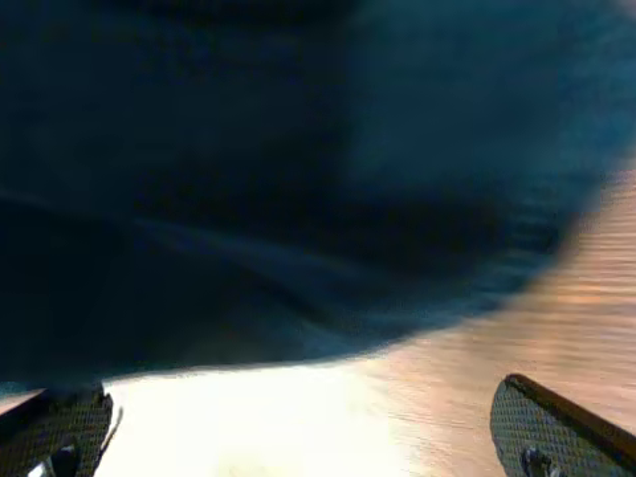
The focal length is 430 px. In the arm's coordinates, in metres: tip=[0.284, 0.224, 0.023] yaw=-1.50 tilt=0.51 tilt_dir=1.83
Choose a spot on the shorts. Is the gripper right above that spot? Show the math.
Shorts: pixel (212, 174)
Where the gripper would land: (356, 312)
Error right in the image ≈ -0.042 m
Error up in the image ≈ 0.035 m
Image right, in the arm's axes = (cos(yaw), sin(yaw)) = (cos(-1.50), sin(-1.50)) = (0.071, -0.997)
Image up, in the arm's axes = (-sin(yaw), cos(yaw)) = (0.997, 0.071)
Move = error right × image right + error up × image up = -0.042 × (0.071, -0.997) + 0.035 × (0.997, 0.071) = (0.032, 0.044) m
Goal = tip + move = (0.284, 0.224) + (0.032, 0.044) = (0.316, 0.268) m
Distance to move = √(0.032² + 0.044²) = 0.054 m
Lined up (within 0.02 m)? 0.054 ≥ 0.02, so no
